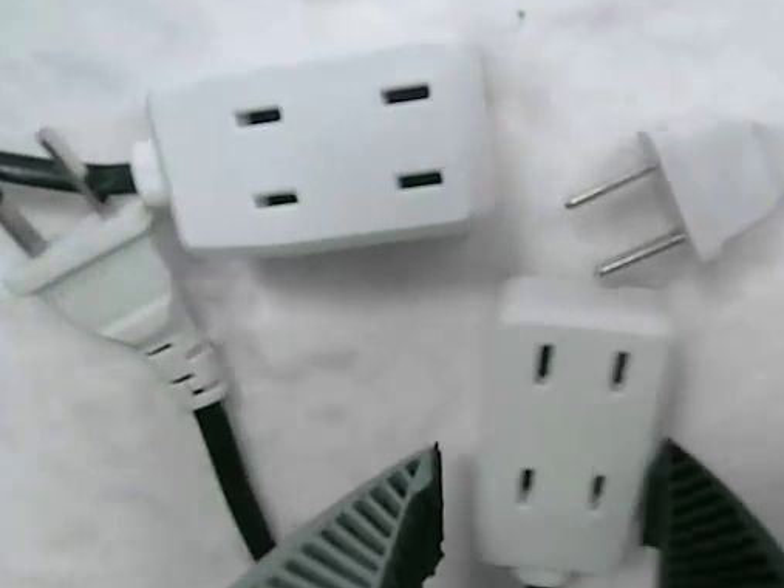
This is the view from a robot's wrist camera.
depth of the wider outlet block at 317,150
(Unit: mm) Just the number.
97

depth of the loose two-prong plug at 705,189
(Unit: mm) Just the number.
107

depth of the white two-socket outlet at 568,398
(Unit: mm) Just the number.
115

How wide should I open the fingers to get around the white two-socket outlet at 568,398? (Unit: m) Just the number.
0.031

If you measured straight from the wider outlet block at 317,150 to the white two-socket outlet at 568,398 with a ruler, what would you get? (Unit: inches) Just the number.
2.2

